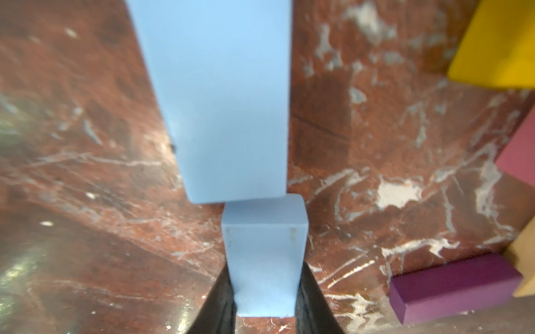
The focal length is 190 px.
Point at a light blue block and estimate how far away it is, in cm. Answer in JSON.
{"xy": [216, 45], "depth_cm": 3.6}
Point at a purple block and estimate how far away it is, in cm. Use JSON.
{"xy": [476, 283], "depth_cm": 9.9}
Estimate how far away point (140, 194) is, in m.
0.070
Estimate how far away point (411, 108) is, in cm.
6.0
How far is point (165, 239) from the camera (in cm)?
8.3
